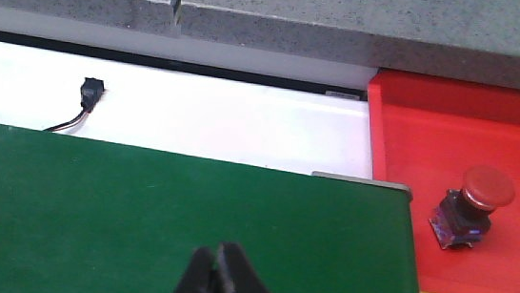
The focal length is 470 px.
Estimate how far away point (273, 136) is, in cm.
49.1
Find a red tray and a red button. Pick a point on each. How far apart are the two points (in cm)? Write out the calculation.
Red tray: pixel (436, 127), depth ≈ 51.1 cm
Red button: pixel (489, 191), depth ≈ 36.4 cm
Offset in the image plane ≈ 6.5 cm
Depth offset = 51.1 - 36.4 = 14.7 cm
Distance = √(offset in the image plane² + depth offset²) = √(6.5² + 14.7²) = 16.1 cm
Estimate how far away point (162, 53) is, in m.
0.542
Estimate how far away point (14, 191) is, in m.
0.349
